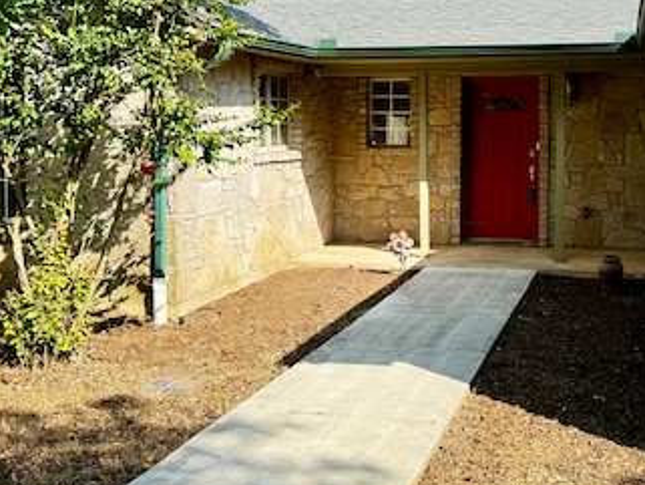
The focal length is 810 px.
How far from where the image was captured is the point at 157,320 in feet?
25.5

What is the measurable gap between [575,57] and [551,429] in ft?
19.3

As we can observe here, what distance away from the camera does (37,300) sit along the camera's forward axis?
6.47m

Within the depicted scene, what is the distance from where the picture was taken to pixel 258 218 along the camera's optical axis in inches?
384

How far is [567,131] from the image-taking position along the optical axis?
10.8 metres

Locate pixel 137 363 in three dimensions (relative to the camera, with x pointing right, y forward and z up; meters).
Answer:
(-1.40, 6.69, -0.91)

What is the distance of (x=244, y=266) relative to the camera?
942 centimetres

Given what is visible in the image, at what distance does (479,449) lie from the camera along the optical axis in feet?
15.1

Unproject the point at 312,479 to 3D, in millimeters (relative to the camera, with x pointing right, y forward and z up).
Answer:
(-34, 4222, -1164)

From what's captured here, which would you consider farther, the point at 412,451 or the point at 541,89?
the point at 541,89

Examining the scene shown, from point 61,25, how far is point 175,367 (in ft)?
8.87

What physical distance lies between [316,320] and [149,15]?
3139 millimetres

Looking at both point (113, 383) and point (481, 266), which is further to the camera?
point (481, 266)

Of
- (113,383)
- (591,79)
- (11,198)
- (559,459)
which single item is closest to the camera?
(559,459)

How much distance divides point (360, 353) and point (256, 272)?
11.5 feet

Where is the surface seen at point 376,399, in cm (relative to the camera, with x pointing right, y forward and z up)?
(36, 537, -100)

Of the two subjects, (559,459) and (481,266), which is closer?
(559,459)

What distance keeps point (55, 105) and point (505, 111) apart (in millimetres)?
7046

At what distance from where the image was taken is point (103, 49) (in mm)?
5993

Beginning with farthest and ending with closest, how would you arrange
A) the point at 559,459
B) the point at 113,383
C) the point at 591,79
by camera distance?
the point at 591,79
the point at 113,383
the point at 559,459

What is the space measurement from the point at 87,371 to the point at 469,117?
7029 mm

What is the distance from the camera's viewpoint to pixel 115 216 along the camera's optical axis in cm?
737

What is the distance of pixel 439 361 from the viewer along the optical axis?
614 centimetres
